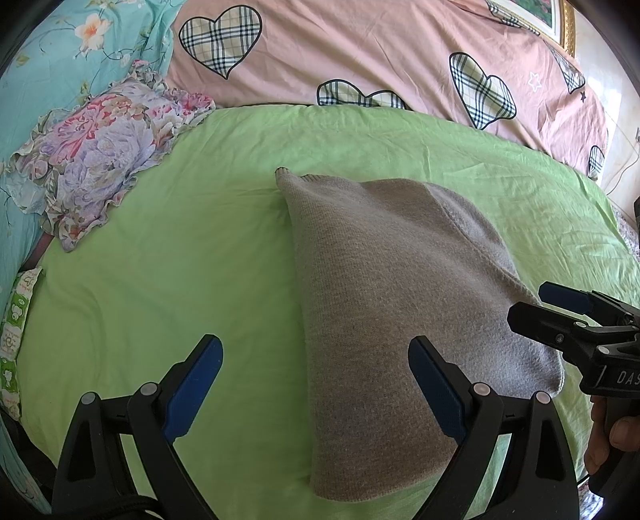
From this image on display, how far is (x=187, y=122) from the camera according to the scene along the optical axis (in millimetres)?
419

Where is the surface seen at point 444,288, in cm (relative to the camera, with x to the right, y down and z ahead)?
(9.2, 1.4, 15.9)

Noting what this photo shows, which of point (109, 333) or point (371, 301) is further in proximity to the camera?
point (109, 333)

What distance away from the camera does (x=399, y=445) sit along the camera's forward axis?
0.361 feet

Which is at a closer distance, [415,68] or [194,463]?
[194,463]

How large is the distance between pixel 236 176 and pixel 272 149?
8.0 cm

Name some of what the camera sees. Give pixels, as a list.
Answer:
- frilled floral cushion [92,160]

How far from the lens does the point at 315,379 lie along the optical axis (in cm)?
13.8

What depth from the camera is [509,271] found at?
0.19 metres

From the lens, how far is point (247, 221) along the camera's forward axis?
276 millimetres

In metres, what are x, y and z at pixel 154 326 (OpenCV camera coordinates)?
(-0.148, 0.053, 0.189)

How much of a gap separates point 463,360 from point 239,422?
0.16 m

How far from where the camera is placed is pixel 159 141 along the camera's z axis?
37.3 cm

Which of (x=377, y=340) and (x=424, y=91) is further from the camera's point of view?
(x=424, y=91)

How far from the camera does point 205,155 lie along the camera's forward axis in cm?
35.8

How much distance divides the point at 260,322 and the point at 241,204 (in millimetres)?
162

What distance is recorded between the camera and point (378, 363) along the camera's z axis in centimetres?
13.1

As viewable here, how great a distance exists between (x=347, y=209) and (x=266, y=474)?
0.22 metres
